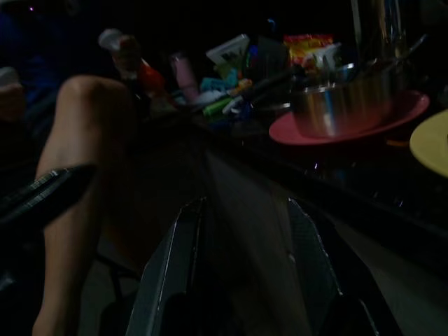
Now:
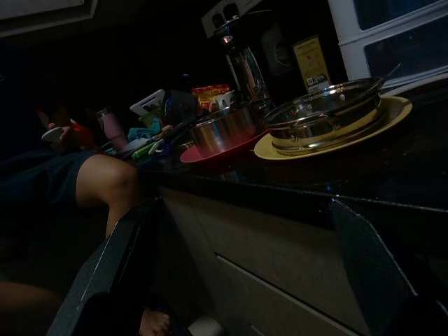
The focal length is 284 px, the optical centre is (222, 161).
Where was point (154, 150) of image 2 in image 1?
[229, 108]
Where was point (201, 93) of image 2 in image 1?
[294, 44]
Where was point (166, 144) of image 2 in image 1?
[245, 104]
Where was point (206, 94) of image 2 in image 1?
[302, 46]
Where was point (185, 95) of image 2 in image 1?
[275, 45]
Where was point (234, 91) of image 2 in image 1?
[340, 44]
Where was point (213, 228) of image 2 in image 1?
hidden
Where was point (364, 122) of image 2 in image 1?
out of view
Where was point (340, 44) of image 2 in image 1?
out of view
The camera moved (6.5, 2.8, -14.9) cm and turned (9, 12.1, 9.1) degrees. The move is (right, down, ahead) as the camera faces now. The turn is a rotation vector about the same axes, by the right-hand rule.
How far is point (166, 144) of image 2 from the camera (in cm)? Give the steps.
In image 1: (245, 104)
Lens distortion: small
Corrected for the turn = (245, 104) rotated by (-9, -12.1, -9.1) degrees = (179, 151)
Parallax in x = 179 − 166 = 13 px
Pixels from centre = 179 − 222 = -43 px
Depth = (focal length × move right − pixels from centre × move ahead) ÷ parallax = (284 × 6.5 − (-43) × (-14.9)) ÷ 13 = (1846 − 640.7) ÷ 13 = 1205.3 ÷ 13 = 92.7 cm
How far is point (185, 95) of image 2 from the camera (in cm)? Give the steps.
In image 1: (275, 45)
Lens distortion: small
Corrected for the turn = (275, 45) rotated by (-9, -12.1, -9.1) degrees = (199, 93)
Parallax in x = 199 − 185 = 14 px
Pixels from centre = 199 − 222 = -23 px
Depth = (focal length × move right − pixels from centre × move ahead) ÷ parallax = (284 × 6.5 − (-23) × (-14.9)) ÷ 14 = (1846 − 342.7) ÷ 14 = 1503.3 ÷ 14 = 107.4 cm
